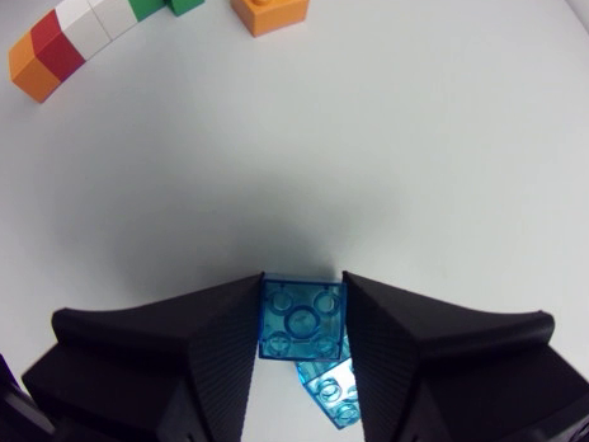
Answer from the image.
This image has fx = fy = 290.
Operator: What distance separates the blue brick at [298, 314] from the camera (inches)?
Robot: Maybe 4.2 inches.
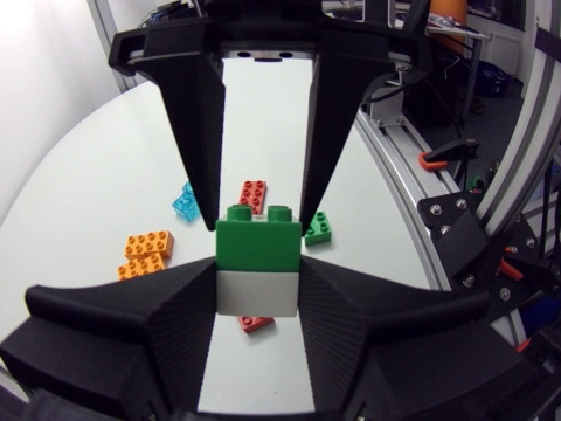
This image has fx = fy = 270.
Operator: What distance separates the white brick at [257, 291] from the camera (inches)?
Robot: Maybe 4.0 inches.
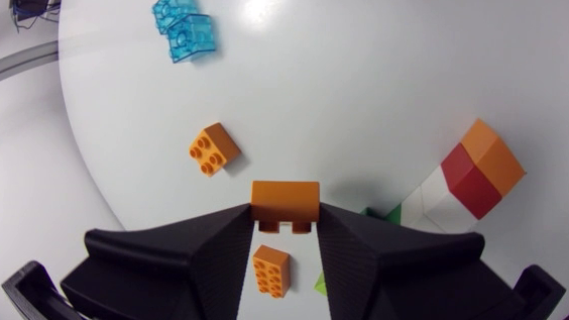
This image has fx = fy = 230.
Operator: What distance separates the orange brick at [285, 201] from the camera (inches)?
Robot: Maybe 4.2 inches.
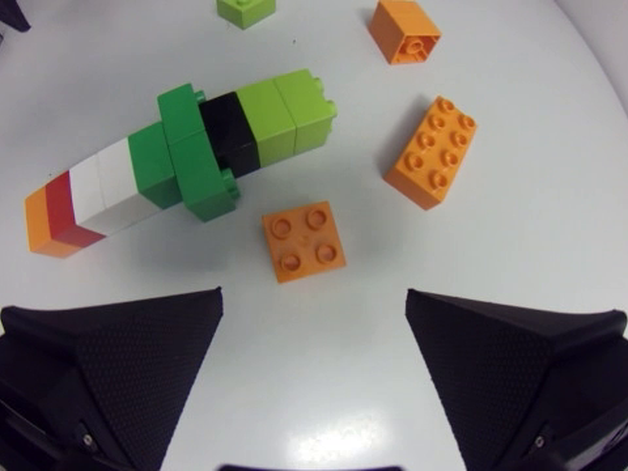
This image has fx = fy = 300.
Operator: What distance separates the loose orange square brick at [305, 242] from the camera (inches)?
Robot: Maybe 5.1 inches.
